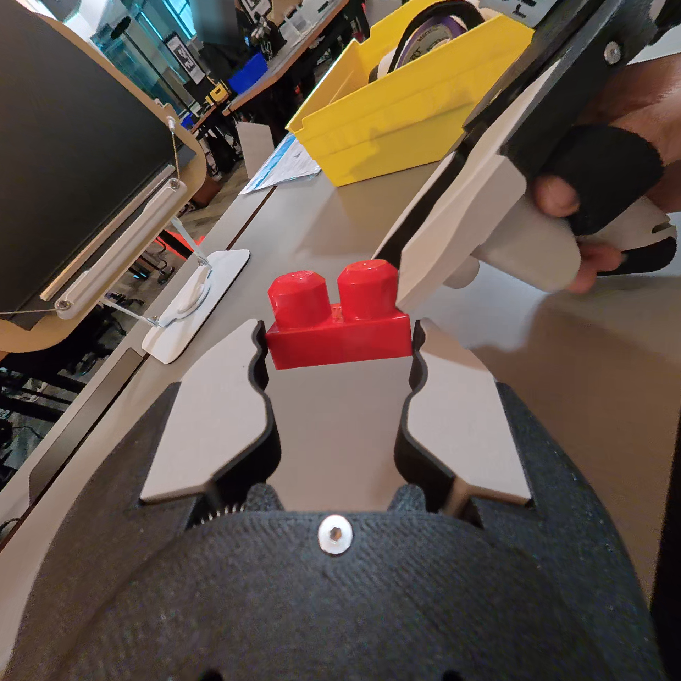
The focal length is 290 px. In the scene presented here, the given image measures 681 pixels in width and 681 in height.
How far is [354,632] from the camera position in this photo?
4.0cm

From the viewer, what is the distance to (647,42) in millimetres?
82

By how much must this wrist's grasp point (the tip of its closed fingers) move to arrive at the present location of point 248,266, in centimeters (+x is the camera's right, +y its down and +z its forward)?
(-14.7, -11.1, 31.9)

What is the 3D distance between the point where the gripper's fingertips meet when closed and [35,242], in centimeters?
37.7

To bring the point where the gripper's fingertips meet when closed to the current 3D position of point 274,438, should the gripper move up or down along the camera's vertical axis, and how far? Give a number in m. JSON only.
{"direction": "down", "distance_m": 0.035}

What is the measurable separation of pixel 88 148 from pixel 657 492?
21.62 inches

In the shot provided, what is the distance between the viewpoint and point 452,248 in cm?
9.7

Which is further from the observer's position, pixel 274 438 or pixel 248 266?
pixel 248 266

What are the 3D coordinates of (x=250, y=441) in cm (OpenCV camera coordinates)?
(-2.2, 2.5, 7.0)

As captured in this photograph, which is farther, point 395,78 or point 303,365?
point 395,78

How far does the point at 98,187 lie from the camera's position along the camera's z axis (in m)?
0.330

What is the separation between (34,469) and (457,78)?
0.797 metres

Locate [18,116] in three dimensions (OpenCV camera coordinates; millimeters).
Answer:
(-341, -237, 303)

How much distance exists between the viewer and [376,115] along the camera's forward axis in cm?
31.1

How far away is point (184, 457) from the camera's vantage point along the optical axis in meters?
0.067

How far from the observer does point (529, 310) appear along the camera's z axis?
7.56 inches

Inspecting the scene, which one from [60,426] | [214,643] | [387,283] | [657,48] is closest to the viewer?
[214,643]

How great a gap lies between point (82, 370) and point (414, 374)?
3967 millimetres

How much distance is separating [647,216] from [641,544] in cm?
14.4

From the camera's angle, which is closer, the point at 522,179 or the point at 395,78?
the point at 522,179

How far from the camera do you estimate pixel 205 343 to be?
0.403 metres

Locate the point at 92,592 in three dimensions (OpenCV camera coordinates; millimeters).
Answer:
(-41, 41, 47)

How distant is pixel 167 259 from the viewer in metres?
3.540

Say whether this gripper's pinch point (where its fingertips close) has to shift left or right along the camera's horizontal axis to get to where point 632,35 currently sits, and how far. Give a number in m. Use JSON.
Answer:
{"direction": "right", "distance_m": 0.084}

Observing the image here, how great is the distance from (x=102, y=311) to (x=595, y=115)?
2.560 metres

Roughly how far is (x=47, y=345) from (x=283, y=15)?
277.4 cm

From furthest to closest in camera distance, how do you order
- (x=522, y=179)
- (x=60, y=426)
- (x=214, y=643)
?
(x=60, y=426) → (x=522, y=179) → (x=214, y=643)
